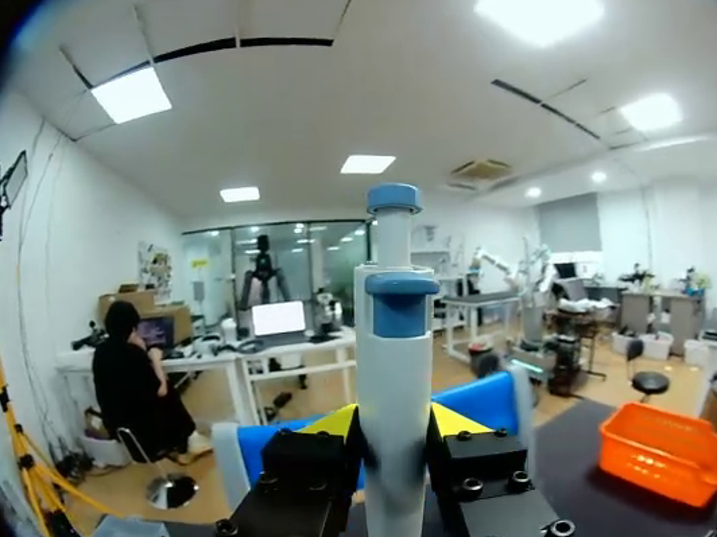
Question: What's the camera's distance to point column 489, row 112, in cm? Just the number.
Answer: 225.2

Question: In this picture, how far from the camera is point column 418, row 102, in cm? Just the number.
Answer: 222.8

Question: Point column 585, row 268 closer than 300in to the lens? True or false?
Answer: True

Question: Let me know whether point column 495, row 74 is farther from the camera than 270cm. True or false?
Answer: False

